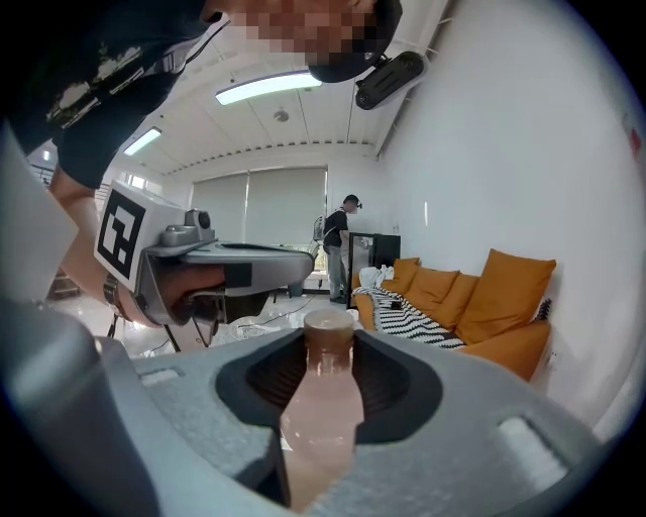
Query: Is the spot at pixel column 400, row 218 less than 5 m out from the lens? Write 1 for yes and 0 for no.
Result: 1
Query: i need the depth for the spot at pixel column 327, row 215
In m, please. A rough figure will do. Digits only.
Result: 2.9
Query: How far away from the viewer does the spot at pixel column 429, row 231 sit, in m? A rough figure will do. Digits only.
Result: 1.4
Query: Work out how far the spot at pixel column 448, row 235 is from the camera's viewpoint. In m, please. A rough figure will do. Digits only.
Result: 1.1
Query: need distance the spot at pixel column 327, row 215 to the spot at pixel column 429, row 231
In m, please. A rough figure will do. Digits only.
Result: 1.9
